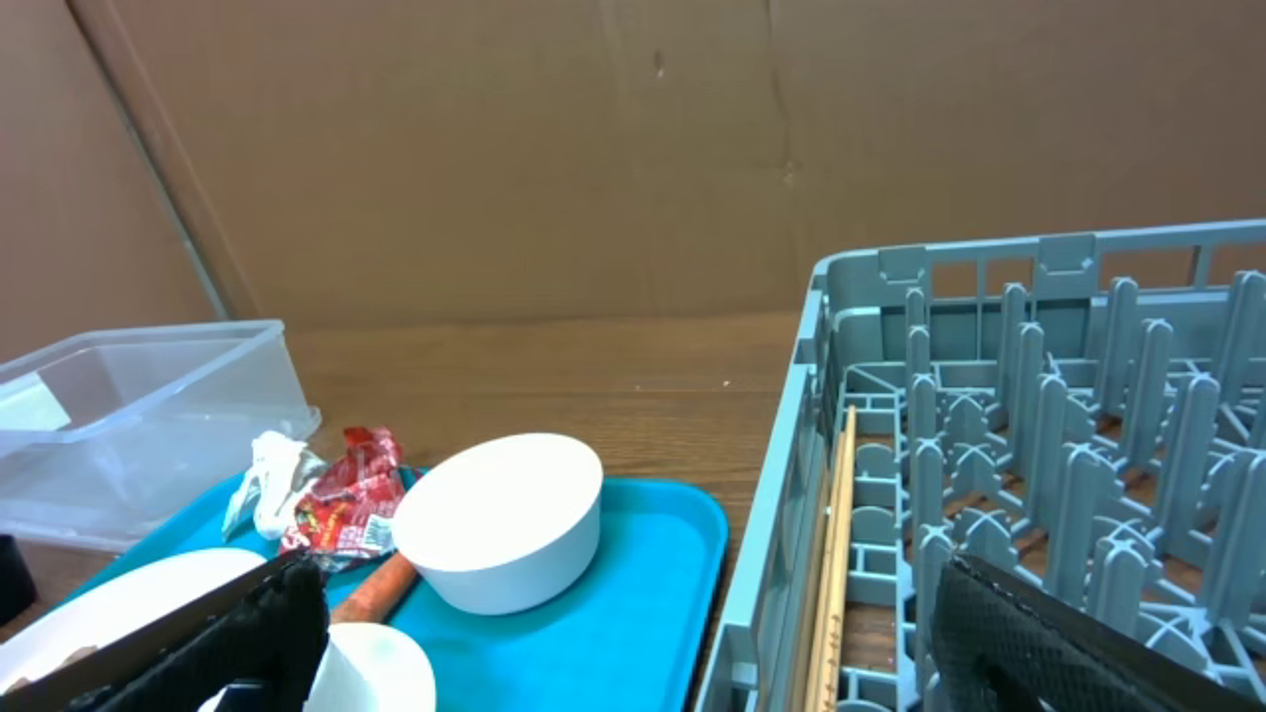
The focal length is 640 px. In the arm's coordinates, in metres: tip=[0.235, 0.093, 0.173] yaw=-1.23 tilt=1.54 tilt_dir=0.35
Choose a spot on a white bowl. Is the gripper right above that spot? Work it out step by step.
White bowl: pixel (495, 525)
Spot straight below the gripper: below the picture
Gap right in the picture ≈ -0.120 m
Gap up in the picture ≈ 0.234 m
Picture right, in the arm's axes = (cos(yaw), sin(yaw)) = (cos(-1.23), sin(-1.23)) = (0.334, -0.942)
Picture up, in the arm's axes = (-sin(yaw), cos(yaw)) = (0.942, 0.334)
Move = gap right × picture right + gap up × picture up = -0.120 × (0.334, -0.942) + 0.234 × (0.942, 0.334) = (0.180, 0.191) m
New position = tip + move = (0.235, 0.093) + (0.180, 0.191) = (0.415, 0.284) m
Length of the move = √(0.180² + 0.191²) = 0.262 m
Lined up (within 0.02 m)? 0.262 ≥ 0.02, so no
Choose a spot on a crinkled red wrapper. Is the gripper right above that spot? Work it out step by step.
Crinkled red wrapper: pixel (345, 513)
Spot straight below the gripper: below the picture
Gap right in the picture ≈ -0.224 m
Gap up in the picture ≈ 0.258 m
Picture right, in the arm's axes = (cos(yaw), sin(yaw)) = (cos(-1.23), sin(-1.23)) = (0.334, -0.942)
Picture up, in the arm's axes = (-sin(yaw), cos(yaw)) = (0.942, 0.334)
Move = gap right × picture right + gap up × picture up = -0.224 × (0.334, -0.942) + 0.258 × (0.942, 0.334) = (0.168, 0.297) m
New position = tip + move = (0.235, 0.093) + (0.168, 0.297) = (0.403, 0.390) m
Length of the move = √(0.168² + 0.297²) = 0.341 m
Lined up (within 0.02 m)? 0.341 ≥ 0.02, so no
